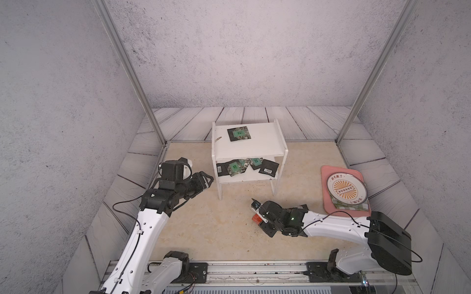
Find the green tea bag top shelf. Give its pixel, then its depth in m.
(240, 133), 0.800 m
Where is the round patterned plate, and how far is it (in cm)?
(346, 188), 98.6 cm
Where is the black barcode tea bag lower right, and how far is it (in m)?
(267, 167), 0.883 m
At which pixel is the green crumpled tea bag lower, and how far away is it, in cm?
(239, 166), 88.7 cm
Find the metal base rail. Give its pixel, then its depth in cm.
(224, 277), 73.9 cm
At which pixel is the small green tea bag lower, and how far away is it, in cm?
(256, 163), 91.0 cm
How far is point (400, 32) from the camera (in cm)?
77.3
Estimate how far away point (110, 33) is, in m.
0.771
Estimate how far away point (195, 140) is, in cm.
127.5
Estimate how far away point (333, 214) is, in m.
0.531
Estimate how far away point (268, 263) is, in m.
0.782
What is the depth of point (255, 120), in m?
1.158
